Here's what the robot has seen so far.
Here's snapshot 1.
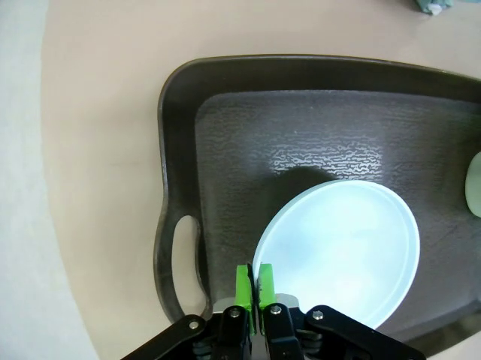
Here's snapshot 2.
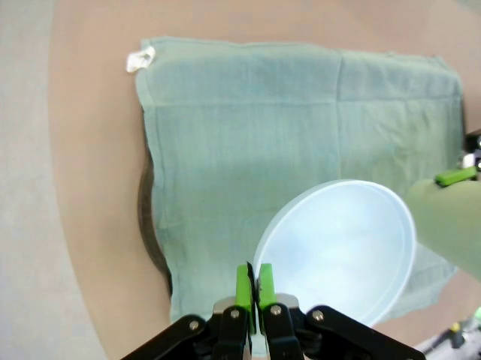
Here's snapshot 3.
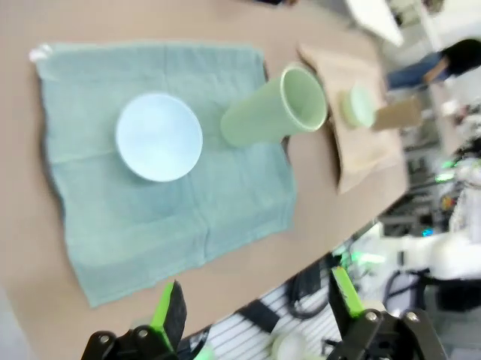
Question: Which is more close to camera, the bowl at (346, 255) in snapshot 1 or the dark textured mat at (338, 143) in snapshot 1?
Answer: The bowl

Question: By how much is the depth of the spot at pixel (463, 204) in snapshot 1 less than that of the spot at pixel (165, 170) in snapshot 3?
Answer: 13.1 cm

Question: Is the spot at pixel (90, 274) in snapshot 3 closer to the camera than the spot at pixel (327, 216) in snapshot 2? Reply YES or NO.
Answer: NO

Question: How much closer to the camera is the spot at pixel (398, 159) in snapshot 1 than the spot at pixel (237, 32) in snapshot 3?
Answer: 33.7 cm

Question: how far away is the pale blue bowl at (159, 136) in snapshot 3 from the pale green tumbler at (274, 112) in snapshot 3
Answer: 15.6 cm

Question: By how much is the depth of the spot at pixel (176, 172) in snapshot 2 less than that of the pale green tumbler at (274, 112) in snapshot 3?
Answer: 9.3 cm

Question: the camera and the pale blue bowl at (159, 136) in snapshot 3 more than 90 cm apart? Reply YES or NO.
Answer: NO

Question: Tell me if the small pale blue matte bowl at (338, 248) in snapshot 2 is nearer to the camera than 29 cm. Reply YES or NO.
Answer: YES

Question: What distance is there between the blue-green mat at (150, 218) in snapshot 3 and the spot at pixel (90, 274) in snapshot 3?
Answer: 11.8 cm

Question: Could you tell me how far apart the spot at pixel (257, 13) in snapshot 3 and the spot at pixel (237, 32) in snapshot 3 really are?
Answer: 10.8 cm

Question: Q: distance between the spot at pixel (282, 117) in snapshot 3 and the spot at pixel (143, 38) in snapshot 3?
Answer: 28.0 cm

